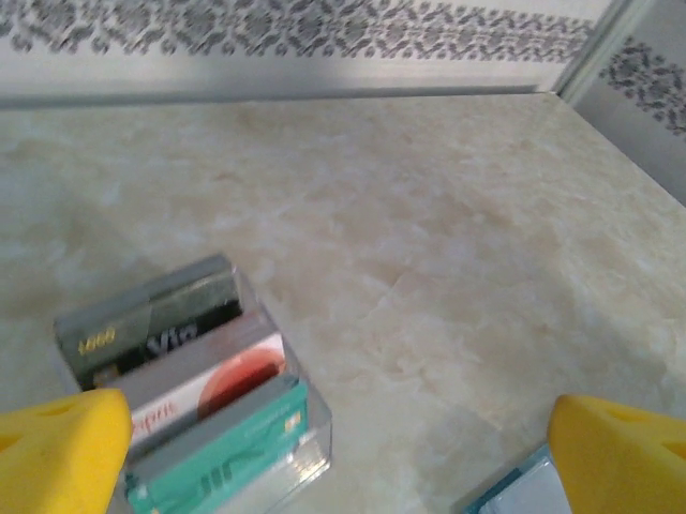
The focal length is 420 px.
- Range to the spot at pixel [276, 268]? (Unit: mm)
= 332
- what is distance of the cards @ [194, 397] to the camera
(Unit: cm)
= 20.0
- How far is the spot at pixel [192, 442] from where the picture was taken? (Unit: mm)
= 190
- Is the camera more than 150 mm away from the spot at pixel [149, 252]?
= yes
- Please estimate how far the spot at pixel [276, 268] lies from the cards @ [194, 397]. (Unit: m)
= 0.147
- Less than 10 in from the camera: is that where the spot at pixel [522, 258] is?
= no
